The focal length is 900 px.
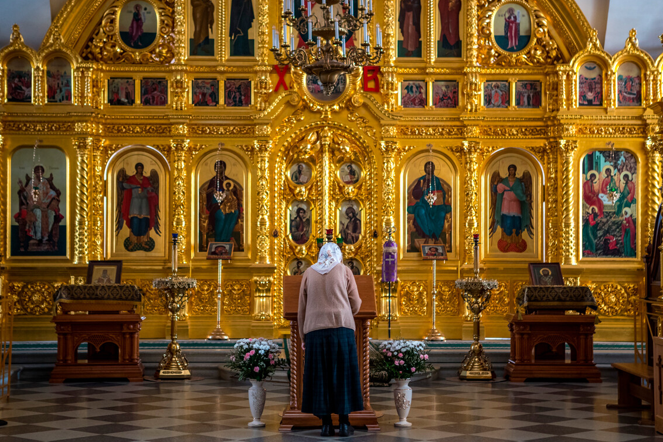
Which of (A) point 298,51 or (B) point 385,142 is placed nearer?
(A) point 298,51

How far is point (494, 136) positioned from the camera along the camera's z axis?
1502cm

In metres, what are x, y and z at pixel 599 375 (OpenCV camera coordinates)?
(3.55, 2.04, 11.86)

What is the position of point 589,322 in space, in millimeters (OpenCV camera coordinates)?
(3407, 1336, 11845)

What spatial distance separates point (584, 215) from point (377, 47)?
259 inches

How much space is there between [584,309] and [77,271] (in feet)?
26.0

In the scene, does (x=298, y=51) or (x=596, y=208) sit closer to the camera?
(x=298, y=51)

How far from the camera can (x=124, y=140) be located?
14.9m

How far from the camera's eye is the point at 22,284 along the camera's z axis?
14459 mm

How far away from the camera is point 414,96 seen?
15132 millimetres

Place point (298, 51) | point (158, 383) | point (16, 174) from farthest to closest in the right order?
point (16, 174) > point (158, 383) > point (298, 51)

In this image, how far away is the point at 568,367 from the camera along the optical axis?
11904mm

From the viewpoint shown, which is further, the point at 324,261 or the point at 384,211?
the point at 384,211

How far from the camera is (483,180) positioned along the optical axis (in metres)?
15.1

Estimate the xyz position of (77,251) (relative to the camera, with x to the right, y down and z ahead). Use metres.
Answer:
(-4.14, 0.49, 14.56)

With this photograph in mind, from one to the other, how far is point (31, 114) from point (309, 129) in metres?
4.54

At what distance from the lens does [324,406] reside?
7677mm

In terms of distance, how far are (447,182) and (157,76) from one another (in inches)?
203

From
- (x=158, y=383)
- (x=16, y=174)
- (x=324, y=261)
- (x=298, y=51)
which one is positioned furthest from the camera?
(x=16, y=174)

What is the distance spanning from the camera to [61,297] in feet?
38.6

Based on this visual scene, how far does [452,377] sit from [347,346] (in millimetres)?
4909

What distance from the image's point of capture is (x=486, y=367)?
39.3ft

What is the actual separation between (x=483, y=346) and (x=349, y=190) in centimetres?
343
